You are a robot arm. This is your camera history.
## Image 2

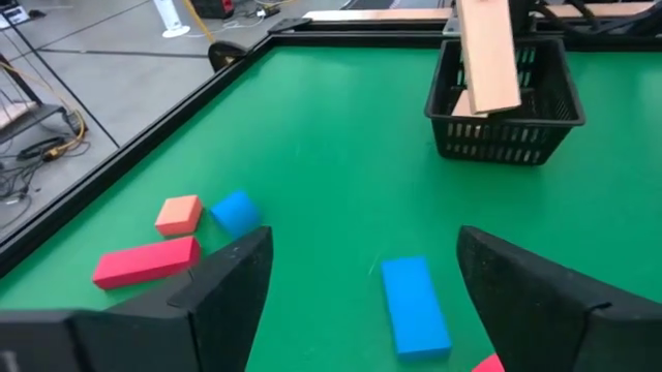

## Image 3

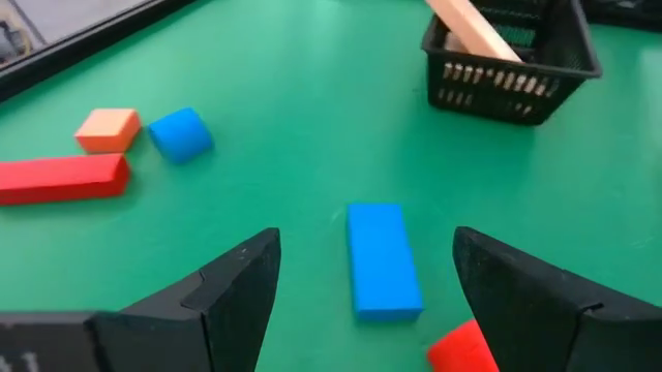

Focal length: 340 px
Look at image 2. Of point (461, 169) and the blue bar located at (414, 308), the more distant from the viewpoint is point (461, 169).
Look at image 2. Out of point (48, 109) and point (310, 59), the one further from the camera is point (48, 109).
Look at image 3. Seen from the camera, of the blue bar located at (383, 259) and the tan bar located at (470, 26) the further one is the tan bar.
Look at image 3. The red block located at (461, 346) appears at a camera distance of 13.4 cm.
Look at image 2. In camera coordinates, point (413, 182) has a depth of 29.0 cm.
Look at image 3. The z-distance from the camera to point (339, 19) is 38.3 cm.
